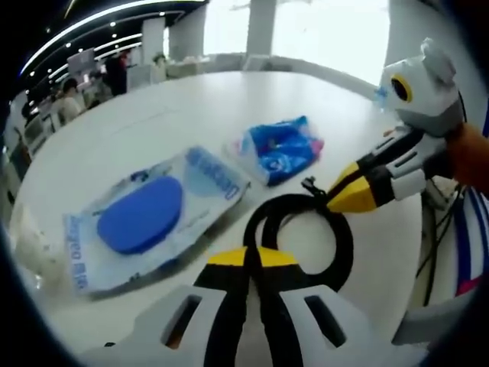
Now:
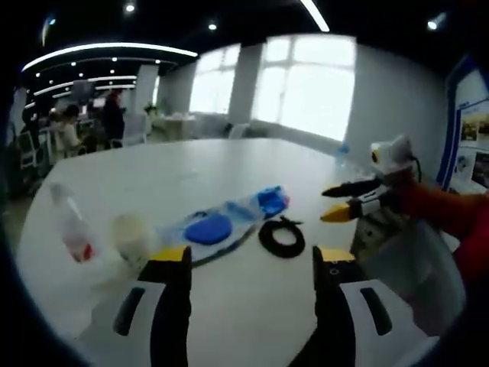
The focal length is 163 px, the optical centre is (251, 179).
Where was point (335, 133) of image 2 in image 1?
[369, 75]
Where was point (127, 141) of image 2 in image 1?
hidden
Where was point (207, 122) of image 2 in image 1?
[223, 63]
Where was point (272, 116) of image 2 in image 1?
[296, 52]
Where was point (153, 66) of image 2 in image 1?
[158, 19]
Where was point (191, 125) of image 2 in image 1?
[205, 67]
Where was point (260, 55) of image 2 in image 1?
out of view
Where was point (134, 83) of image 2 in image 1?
[141, 40]
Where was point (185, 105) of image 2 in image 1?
[198, 49]
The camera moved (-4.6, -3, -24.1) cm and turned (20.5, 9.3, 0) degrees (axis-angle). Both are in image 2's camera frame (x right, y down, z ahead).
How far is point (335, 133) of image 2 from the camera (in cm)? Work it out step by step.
Match in image 1: (369, 75)
Lens distortion: too large to triangulate
Estimated depth ≈ 207.2 cm
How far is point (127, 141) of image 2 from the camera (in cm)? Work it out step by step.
Match in image 1: hidden, so can't triangulate
Estimated depth ≈ 166.9 cm
